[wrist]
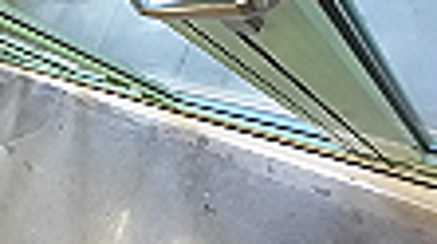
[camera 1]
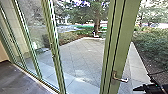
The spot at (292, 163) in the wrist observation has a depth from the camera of 1.34 m.
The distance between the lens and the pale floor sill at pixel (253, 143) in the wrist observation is 1.46 m.
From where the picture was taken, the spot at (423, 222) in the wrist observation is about 1.08 m away.
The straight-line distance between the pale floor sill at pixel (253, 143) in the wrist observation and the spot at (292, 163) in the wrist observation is 0.19 m.
